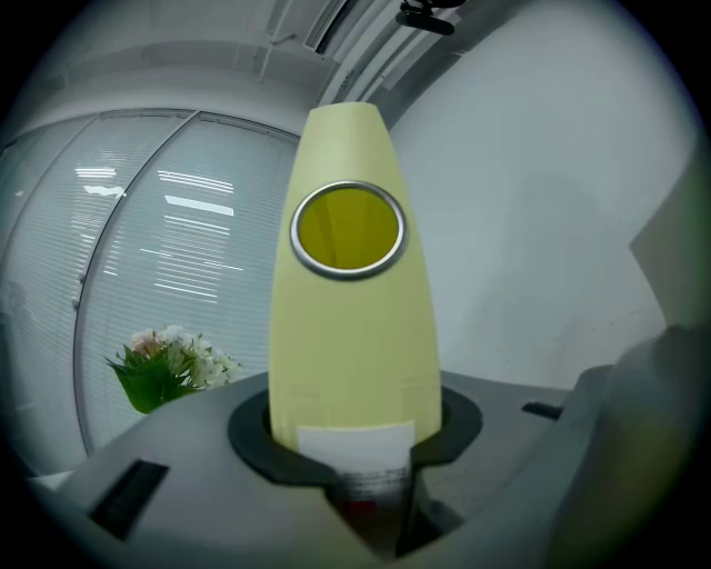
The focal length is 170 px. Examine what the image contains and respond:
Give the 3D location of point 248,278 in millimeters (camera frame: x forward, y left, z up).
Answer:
(613, 437, 19)

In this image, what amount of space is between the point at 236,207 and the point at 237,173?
24.0 centimetres

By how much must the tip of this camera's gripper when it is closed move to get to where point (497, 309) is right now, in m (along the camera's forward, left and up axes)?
(0.312, -0.424, -0.028)

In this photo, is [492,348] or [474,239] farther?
[474,239]

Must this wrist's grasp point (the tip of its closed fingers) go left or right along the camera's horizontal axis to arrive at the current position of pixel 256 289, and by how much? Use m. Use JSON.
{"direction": "left", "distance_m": 0.410}

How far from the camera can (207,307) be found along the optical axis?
0.501 m

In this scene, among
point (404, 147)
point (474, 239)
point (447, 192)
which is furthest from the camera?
point (404, 147)

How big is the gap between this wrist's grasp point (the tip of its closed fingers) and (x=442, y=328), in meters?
0.571

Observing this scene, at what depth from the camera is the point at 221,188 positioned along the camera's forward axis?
63.4cm

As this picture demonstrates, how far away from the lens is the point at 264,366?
54.8 centimetres

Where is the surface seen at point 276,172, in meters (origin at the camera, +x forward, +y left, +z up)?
(0.819, 0.464, 0.642)

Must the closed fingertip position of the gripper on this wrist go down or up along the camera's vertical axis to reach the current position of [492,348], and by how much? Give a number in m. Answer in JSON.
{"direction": "down", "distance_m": 0.145}

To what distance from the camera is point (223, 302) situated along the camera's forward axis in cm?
53.9

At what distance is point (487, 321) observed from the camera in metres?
0.440

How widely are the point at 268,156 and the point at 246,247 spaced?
0.662 m

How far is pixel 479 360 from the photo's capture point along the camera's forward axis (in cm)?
43.1

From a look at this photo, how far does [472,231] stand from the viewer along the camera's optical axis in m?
0.529

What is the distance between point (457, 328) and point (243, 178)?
3.945 feet

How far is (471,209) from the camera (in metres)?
0.539

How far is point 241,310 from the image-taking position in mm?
567

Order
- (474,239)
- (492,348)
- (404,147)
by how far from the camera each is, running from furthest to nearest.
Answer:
(404,147), (474,239), (492,348)

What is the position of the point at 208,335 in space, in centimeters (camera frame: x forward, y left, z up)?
(47.6, 53.4, -18.9)

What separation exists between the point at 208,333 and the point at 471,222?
3.455ft

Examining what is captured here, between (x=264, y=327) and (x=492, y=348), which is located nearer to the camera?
(x=492, y=348)

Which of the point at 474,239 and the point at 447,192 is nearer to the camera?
the point at 474,239

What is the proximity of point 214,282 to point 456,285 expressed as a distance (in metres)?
0.913

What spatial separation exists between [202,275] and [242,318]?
0.238 metres
